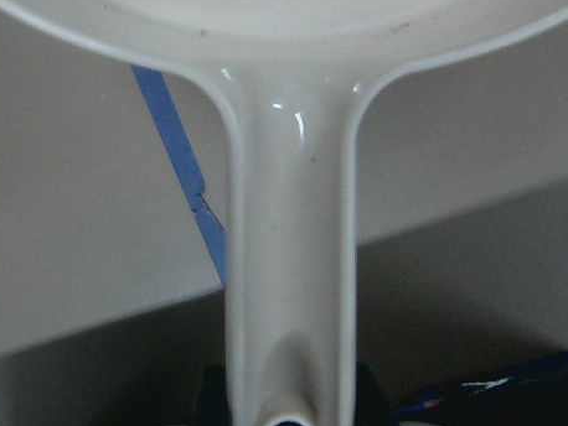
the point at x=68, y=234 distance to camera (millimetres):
235
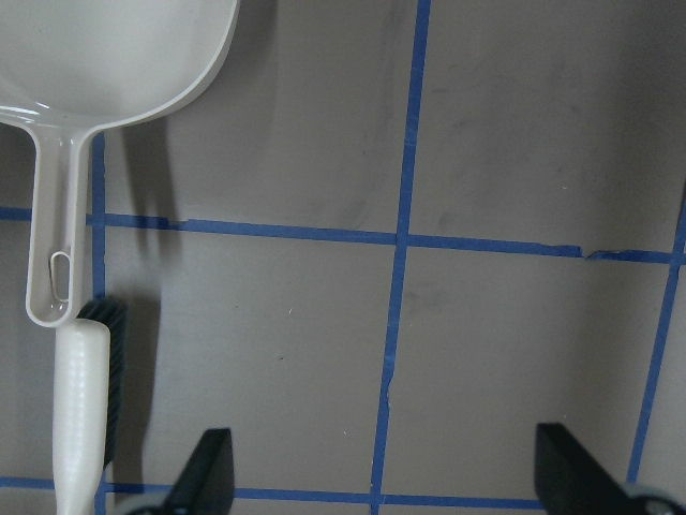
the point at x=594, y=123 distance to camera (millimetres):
394
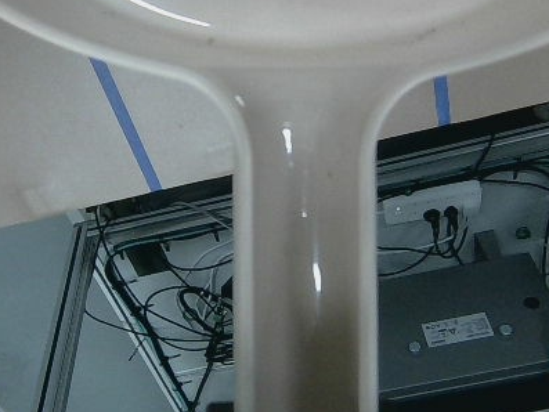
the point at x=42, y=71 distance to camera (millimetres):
443
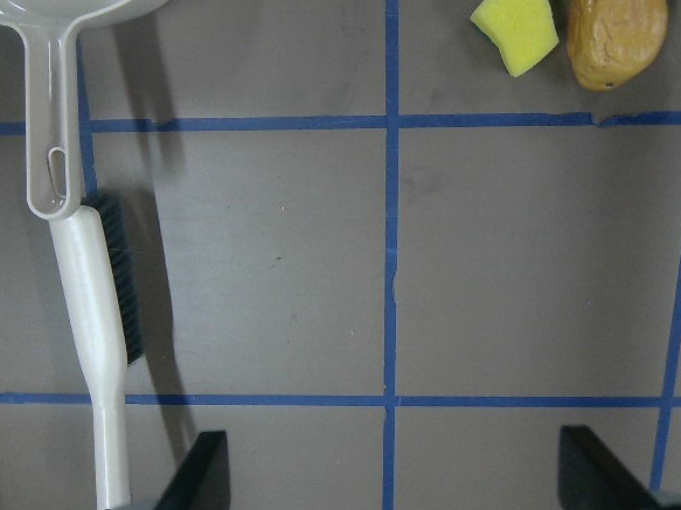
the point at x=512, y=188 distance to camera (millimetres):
423
